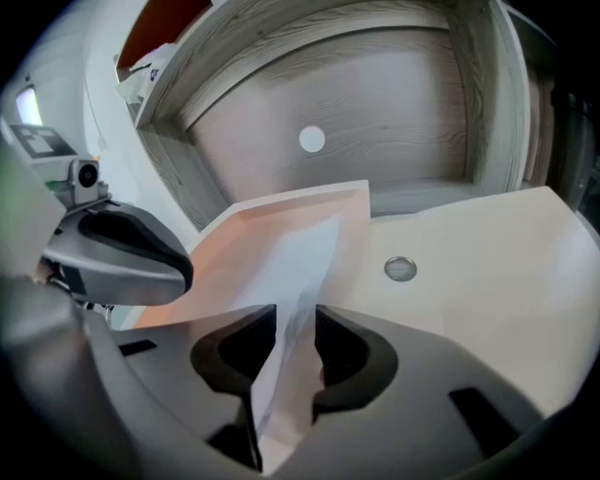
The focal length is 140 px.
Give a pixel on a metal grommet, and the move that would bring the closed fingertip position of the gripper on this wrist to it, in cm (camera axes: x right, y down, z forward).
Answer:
(401, 269), offset (9.9, -2.5, 0.2)

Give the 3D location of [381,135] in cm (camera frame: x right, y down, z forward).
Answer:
(14.5, -18.0, 19.6)

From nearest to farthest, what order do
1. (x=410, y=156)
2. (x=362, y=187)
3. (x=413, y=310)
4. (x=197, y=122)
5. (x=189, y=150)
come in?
(x=413, y=310), (x=362, y=187), (x=410, y=156), (x=197, y=122), (x=189, y=150)

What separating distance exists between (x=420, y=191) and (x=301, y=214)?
20.8 cm

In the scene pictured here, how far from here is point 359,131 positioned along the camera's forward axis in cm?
20.5

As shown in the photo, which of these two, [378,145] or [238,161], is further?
[238,161]

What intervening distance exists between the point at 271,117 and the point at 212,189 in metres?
0.264

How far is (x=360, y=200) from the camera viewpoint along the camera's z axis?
0.158 meters

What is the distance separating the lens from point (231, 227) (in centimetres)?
19.7

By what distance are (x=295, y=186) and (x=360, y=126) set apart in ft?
0.591

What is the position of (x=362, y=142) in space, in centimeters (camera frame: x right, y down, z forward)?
(11.6, -17.2, 21.6)

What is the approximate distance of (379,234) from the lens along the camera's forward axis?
0.493ft

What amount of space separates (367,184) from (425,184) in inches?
6.69

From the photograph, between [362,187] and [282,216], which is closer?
[362,187]

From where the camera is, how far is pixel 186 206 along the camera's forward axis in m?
0.306

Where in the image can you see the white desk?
[488, 281]

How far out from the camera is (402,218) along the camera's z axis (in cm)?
15.0

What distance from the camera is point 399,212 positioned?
171 millimetres

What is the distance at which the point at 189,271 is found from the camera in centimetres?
7.1
